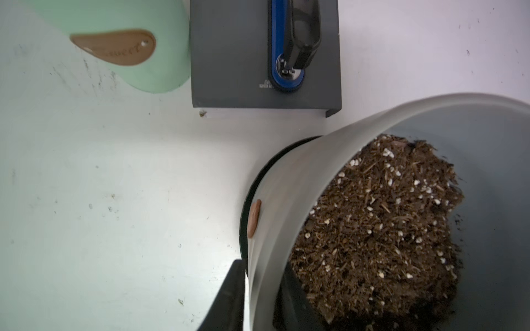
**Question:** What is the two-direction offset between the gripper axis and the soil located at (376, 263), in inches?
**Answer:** 3.5 inches to the right; 1.7 inches down.

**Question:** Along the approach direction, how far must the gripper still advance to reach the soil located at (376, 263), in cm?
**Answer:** Roughly 3.4 centimetres.

